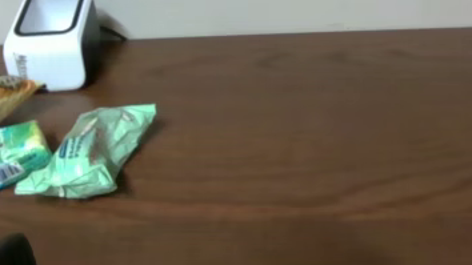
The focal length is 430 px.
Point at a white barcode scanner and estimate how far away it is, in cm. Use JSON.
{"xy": [51, 52], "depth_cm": 47.0}
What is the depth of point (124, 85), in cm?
50.2
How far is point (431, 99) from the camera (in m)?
0.443
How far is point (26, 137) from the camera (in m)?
0.373
